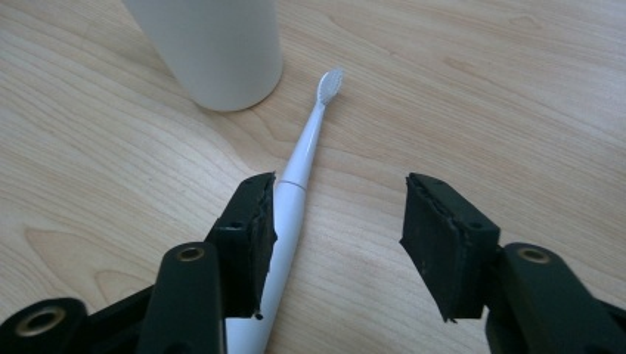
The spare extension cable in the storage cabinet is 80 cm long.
**What's the camera's distance to the spot at pixel <225, 105>, in m?**
Roughly 0.203 m.

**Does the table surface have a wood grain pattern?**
Yes, the tabletop shows a light wood grain.

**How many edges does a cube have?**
12 edges

**Using depth, how far is the mug @ <214, 47> from the toothbrush @ <296, 193>, in m?**
It's about 0.085 m.

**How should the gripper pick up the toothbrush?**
Grip it gently around the handle and keep the jaws off the bristles.

**Depth order question: does the toothbrush @ <296, 193> come after the spot at pixel <495, 93> going away from the camera? Return a boolean.**
False

**Give the depth of the mug @ <214, 47> relative to the camera. Give it in m.**
The mug @ <214, 47> sits about 0.162 m away.

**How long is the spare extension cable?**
80 cm

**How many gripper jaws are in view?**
There are two gripper jaws in view.

